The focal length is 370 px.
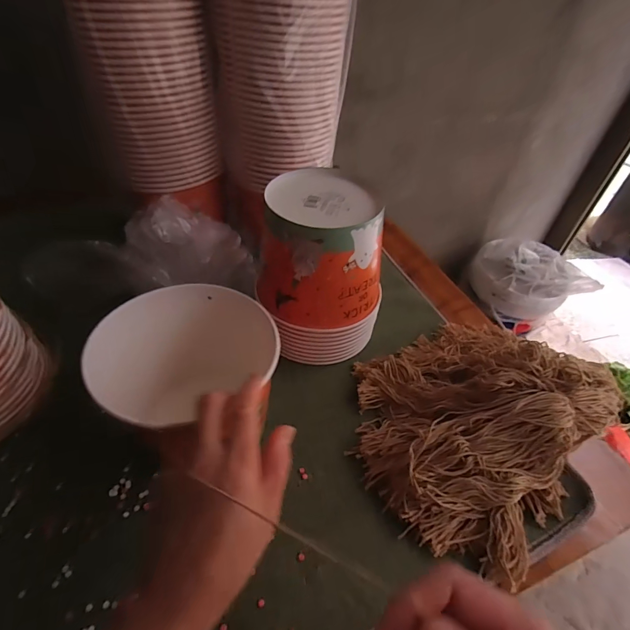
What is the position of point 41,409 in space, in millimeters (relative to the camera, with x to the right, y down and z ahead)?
(-301, 104, 406)

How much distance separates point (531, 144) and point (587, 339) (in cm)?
93.6

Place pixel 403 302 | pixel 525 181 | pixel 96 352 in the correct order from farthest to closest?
pixel 525 181 → pixel 403 302 → pixel 96 352

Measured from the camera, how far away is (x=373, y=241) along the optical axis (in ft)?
1.295

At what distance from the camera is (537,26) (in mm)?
883

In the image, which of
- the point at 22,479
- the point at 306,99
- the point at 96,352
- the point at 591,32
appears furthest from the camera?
the point at 591,32

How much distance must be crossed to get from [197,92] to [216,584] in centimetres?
50.6

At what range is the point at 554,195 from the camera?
4.289 feet

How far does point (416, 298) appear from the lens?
58.2cm

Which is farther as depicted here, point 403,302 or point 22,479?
point 403,302

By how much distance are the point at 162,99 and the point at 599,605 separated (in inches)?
53.86

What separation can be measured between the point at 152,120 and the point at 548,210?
1399 mm

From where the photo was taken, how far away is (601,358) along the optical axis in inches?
59.05

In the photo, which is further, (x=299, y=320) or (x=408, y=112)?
(x=408, y=112)

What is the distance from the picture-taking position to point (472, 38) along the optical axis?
88.0 cm

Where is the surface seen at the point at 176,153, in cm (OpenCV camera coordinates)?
(-18.2, -21.2, 48.6)

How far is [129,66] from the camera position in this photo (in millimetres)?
411

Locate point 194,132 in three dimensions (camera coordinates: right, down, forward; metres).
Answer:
(-0.157, -0.239, 0.482)

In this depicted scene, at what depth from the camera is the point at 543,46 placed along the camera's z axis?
3.015ft

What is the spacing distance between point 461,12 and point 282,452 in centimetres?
103.7

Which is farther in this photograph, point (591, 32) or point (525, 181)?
point (525, 181)

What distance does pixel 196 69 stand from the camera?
44.5 centimetres

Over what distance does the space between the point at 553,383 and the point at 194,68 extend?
1.764 feet
